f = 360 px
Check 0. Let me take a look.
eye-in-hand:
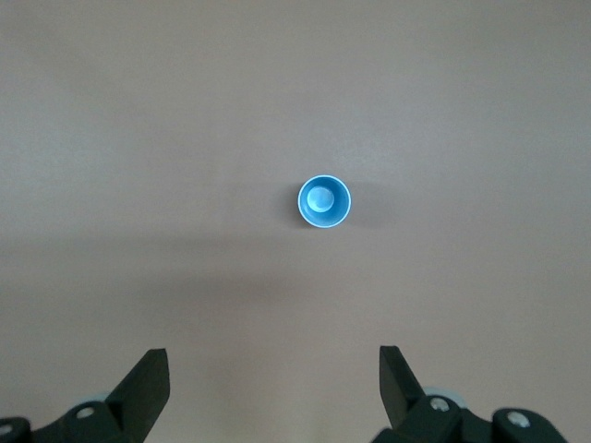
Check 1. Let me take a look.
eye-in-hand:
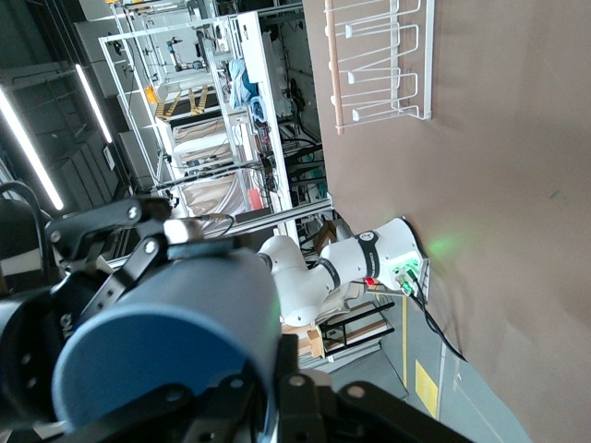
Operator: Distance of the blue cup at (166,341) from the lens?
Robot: Around 6.8 inches.
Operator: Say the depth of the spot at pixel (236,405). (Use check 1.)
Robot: Its depth is about 4.1 inches.
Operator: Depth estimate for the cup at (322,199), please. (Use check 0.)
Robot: It's 24.3 inches away.
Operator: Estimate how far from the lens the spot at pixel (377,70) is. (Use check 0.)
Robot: That's 23.9 inches.
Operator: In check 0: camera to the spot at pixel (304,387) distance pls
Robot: It's about 26.4 inches away.
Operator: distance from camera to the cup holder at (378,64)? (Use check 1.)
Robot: The cup holder at (378,64) sits about 33.4 inches away.
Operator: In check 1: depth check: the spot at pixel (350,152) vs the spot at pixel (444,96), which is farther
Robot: It's the spot at pixel (350,152).
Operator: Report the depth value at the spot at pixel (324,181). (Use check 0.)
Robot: Maybe 23.1 inches.
